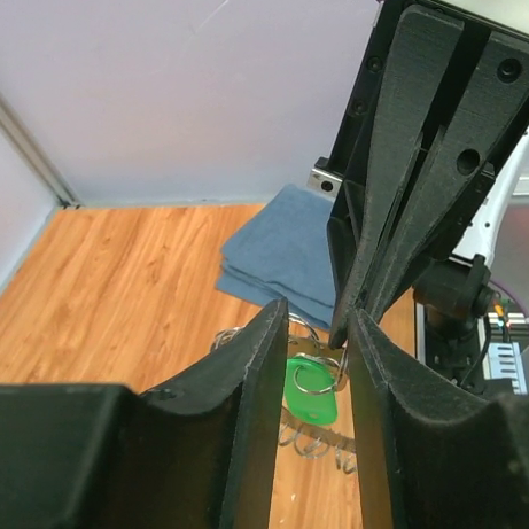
lateral move to align with the green-tagged key: left 4 mm
